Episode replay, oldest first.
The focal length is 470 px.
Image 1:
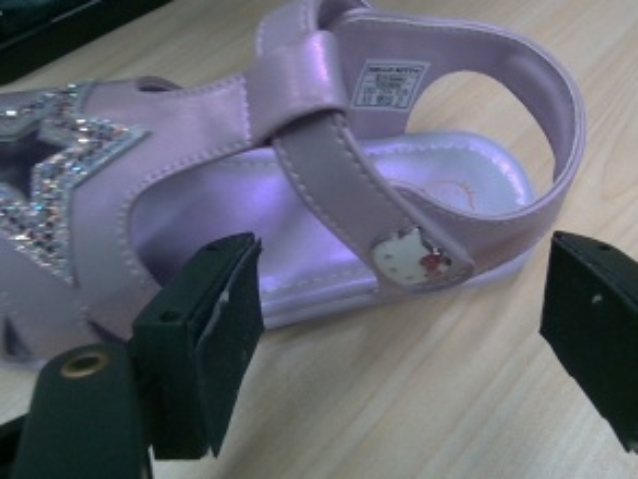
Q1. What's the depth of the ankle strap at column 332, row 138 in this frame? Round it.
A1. About 3 inches.

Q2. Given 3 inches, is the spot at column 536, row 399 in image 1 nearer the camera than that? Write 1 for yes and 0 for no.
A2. 0

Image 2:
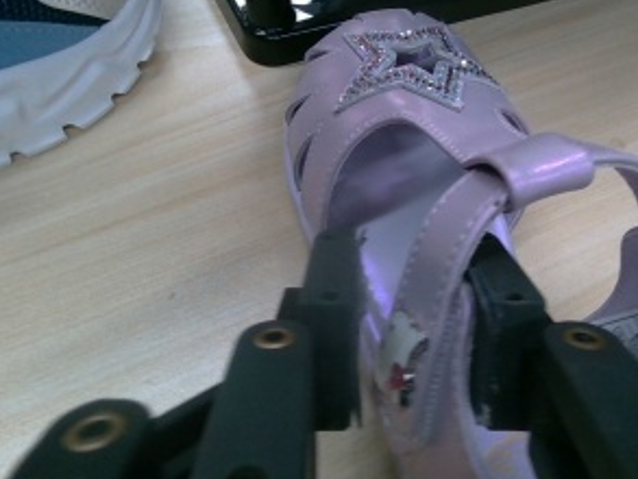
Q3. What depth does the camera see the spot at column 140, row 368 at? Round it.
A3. About 5 inches.

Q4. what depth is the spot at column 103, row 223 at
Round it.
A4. About 6 inches.

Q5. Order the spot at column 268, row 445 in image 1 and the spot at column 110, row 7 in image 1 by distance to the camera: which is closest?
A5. The spot at column 268, row 445 in image 1.

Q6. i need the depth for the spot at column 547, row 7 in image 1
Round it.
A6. About 8 inches.

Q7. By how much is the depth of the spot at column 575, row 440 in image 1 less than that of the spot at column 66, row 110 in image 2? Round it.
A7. 1 inch.

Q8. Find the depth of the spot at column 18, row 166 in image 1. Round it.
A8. About 4 inches.

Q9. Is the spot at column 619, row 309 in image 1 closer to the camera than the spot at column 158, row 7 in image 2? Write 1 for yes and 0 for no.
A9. 1

